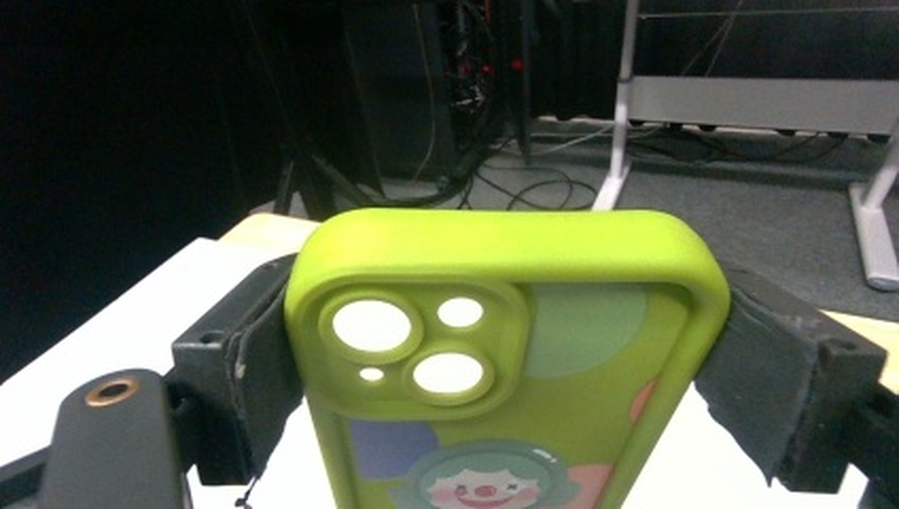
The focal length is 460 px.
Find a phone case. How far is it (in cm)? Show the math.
Location: (503, 334)
Endpoints: (297, 359), (702, 359)
Apparent size = 702 − 297 = 405 px
Physical size ≈ 7.1 cm
Depth = focal length × physical size / apparent size = 460 × 7.1 / 405 = 8.1 cm
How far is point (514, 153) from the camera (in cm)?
205.1
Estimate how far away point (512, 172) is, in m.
1.929
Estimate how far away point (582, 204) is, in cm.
169.9
